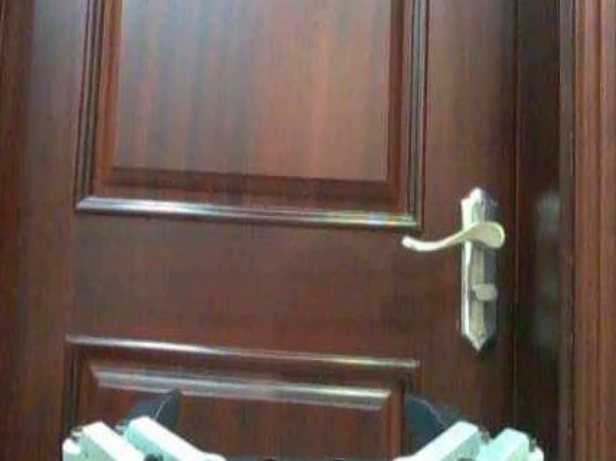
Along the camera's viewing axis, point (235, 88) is 61.3 cm out.
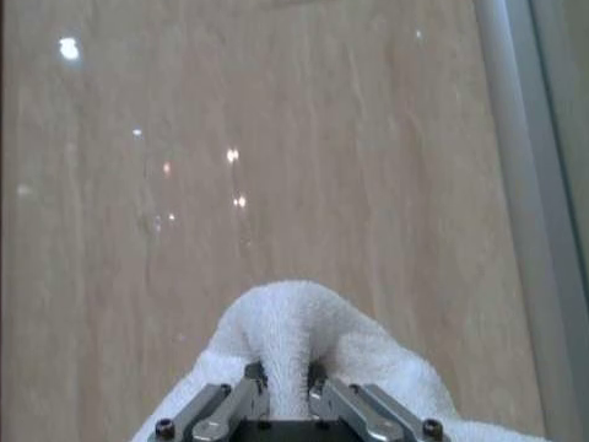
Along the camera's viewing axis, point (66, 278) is 38.3 cm out.
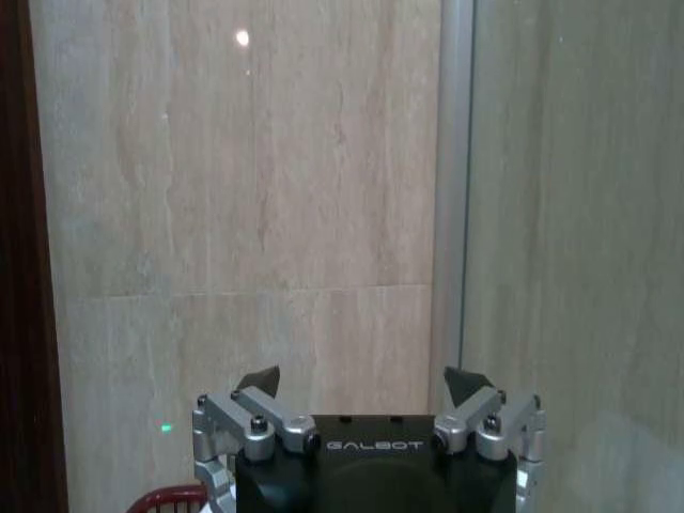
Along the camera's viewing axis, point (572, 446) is 33.0 cm out.
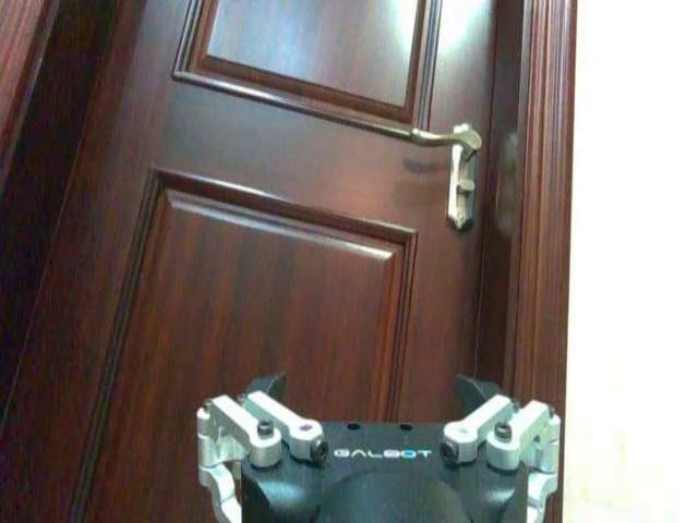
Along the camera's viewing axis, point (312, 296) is 57.5 cm out.
